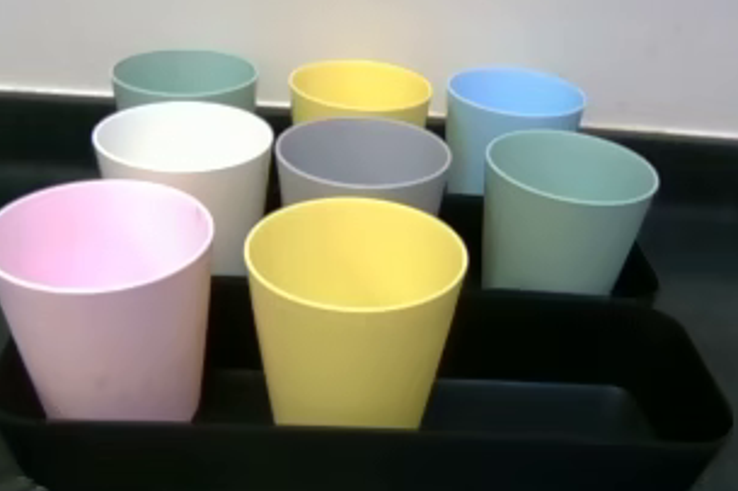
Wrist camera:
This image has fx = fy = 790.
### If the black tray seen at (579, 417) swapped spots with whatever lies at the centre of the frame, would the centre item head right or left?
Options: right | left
right

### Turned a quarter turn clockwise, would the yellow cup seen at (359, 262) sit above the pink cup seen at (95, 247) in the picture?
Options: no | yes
no

